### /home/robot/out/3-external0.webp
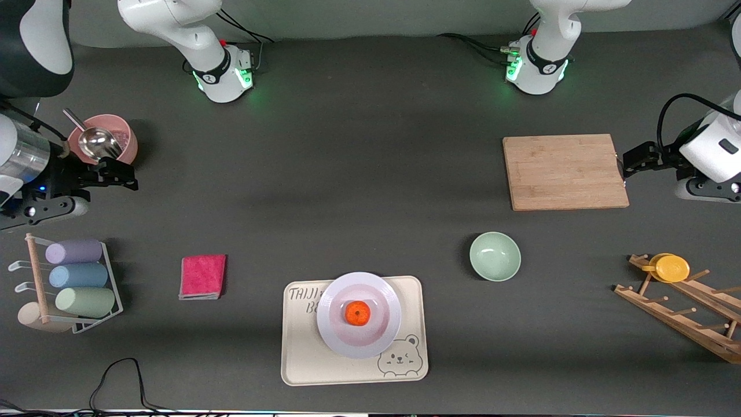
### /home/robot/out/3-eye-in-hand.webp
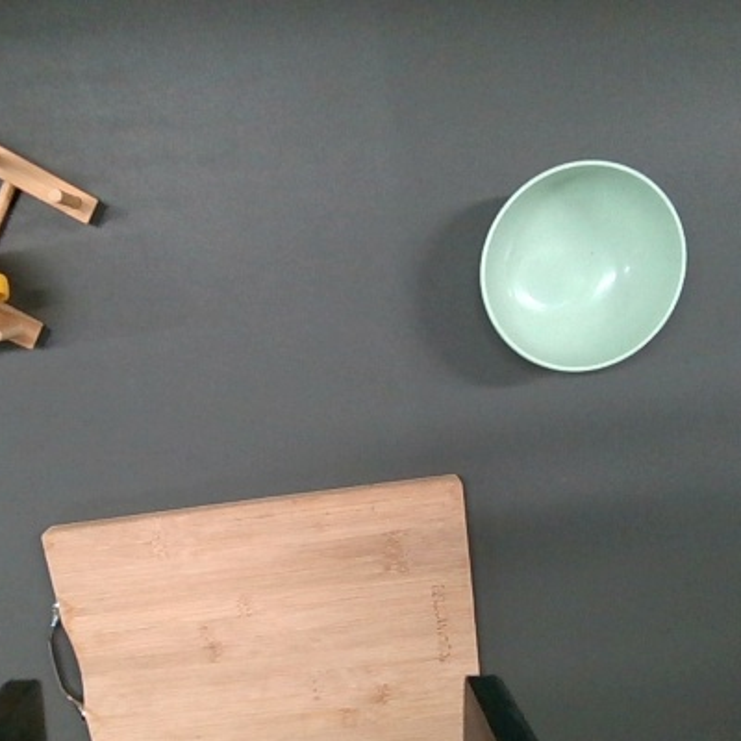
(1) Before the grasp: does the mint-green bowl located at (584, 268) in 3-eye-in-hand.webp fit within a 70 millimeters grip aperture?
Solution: no
